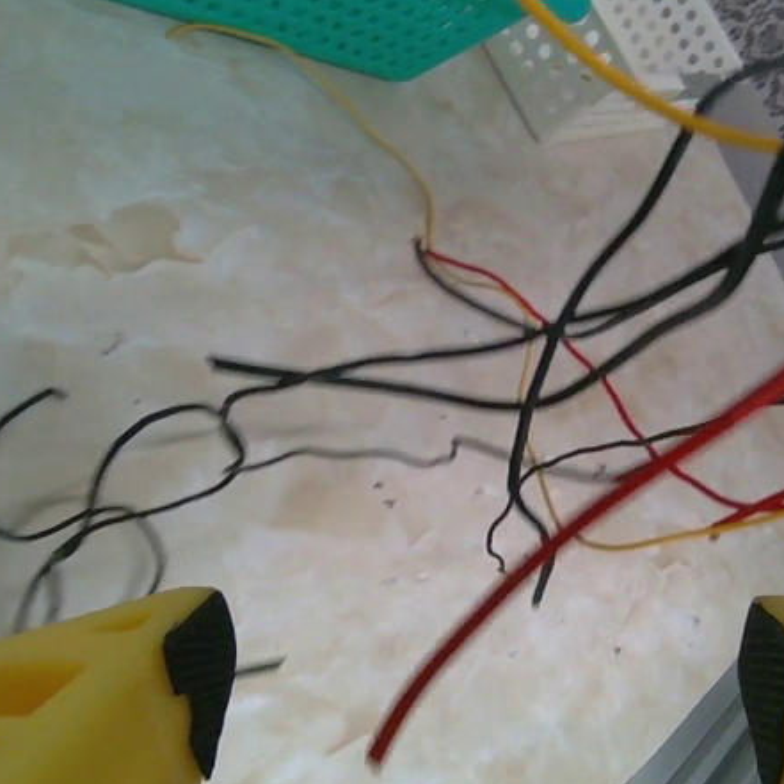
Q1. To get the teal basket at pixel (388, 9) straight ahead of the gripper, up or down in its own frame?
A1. Go up.

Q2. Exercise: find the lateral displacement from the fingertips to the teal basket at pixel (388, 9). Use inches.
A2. Roughly 1.7 in to the left.

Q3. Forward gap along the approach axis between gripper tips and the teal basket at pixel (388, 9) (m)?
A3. 0.280 m in the pointing direction.

